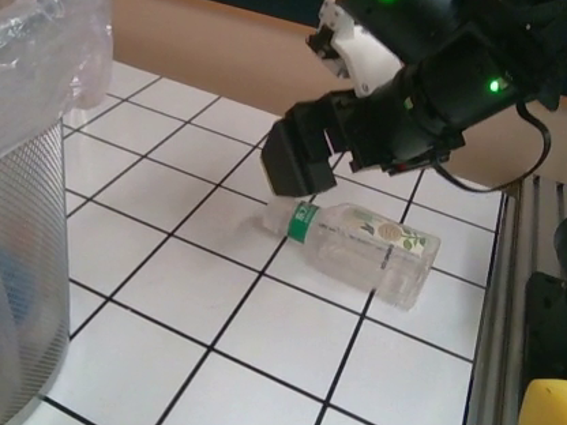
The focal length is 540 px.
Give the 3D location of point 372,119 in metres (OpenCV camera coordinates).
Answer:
(0.061, -0.065, 0.378)

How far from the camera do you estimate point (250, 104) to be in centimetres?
83.3

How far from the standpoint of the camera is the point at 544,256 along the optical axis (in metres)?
0.599

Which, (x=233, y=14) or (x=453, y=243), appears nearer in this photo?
(x=453, y=243)

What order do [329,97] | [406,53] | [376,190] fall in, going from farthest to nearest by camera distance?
[376,190] → [329,97] → [406,53]

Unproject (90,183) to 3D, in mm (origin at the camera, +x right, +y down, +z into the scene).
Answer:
(-210, -32, 575)

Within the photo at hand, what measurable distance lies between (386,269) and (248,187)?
19.3 centimetres

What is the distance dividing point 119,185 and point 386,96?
1.082ft

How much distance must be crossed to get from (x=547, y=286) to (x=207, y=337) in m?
0.337

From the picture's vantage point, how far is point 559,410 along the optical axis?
0.087 m

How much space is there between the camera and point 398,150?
37.6 centimetres

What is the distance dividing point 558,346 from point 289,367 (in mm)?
223

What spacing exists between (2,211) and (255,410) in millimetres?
236

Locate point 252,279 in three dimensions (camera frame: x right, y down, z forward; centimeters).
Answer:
(-2.9, 6.3, 50.1)

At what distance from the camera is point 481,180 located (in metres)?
0.767

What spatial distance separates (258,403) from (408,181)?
37.0 cm

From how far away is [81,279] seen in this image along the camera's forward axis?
465mm

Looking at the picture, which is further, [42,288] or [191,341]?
[191,341]

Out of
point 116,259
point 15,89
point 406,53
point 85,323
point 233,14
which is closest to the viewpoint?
point 15,89

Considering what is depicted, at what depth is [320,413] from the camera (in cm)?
40.5

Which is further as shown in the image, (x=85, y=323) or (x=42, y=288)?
(x=85, y=323)

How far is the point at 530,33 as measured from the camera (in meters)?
0.290

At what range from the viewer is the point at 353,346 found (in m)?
0.459
